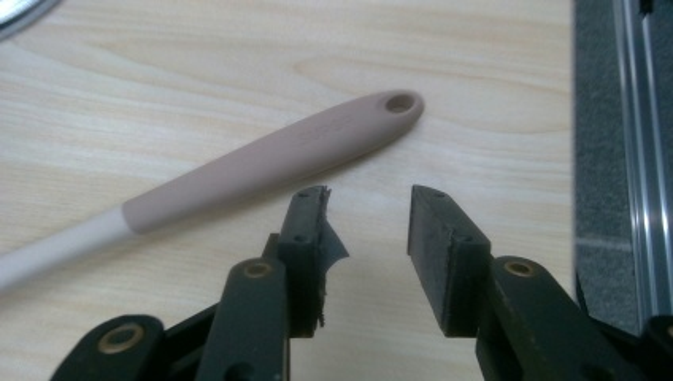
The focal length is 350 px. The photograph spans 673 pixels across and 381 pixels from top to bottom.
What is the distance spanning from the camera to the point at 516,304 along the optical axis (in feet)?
0.195

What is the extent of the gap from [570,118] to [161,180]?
0.595 feet

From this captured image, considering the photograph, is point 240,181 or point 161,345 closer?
point 161,345

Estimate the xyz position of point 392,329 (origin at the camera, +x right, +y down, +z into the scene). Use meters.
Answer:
(0.023, 0.056, 0.138)

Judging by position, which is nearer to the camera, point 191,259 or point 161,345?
point 161,345

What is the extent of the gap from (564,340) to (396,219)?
9.5 cm

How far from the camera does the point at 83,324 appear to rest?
14.2 cm

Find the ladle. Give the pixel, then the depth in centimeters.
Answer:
[270,159], 14.7 centimeters

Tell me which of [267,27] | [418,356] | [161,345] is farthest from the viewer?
[267,27]

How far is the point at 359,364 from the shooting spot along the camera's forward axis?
0.446 ft

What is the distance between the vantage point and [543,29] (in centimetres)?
15.8

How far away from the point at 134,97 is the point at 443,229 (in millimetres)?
154

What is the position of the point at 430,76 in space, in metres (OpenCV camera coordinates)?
(0.043, -0.051, 0.156)

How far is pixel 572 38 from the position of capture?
6.18 inches

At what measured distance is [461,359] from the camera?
0.442 feet

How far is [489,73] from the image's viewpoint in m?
0.155

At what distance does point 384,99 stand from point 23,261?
0.171 m

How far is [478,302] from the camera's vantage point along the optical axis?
74 millimetres
